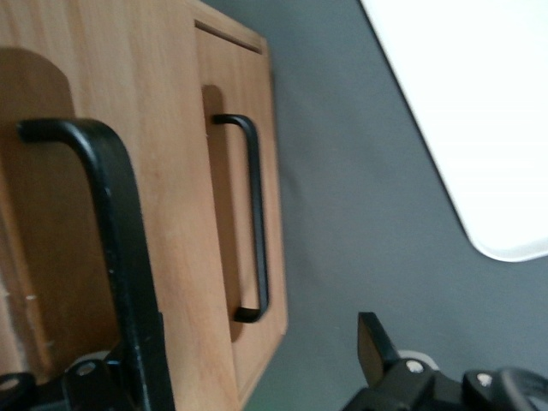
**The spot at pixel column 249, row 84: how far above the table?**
2.5 in

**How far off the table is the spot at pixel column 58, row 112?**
10.3 in

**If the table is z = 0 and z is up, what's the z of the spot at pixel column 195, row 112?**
6.9 in

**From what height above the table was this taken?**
13.9 in

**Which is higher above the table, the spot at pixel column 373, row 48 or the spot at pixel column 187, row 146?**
the spot at pixel column 187, row 146

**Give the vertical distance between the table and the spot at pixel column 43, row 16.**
10.2 in

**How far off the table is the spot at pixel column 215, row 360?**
7.6 in

